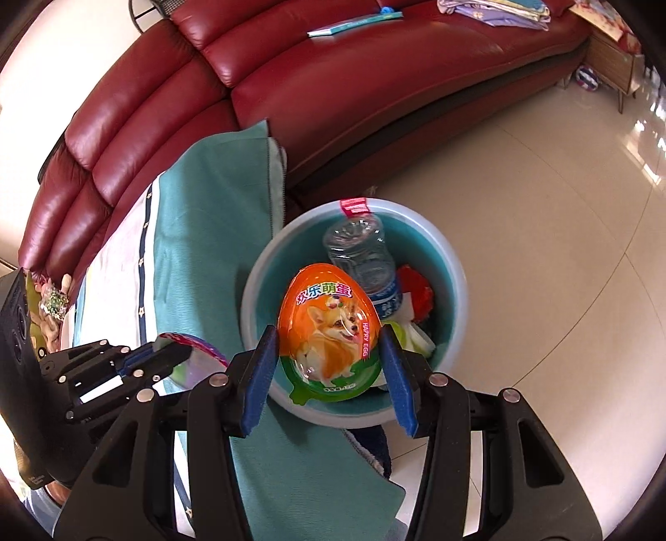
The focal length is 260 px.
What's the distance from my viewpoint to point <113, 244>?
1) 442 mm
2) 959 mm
1

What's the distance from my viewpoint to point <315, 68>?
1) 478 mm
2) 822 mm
1

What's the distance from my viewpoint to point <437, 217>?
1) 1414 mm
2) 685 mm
2

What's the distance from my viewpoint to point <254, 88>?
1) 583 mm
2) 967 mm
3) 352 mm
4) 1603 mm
1

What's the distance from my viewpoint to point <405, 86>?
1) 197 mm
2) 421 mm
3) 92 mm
2

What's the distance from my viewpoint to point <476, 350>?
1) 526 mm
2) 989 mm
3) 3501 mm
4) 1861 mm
1

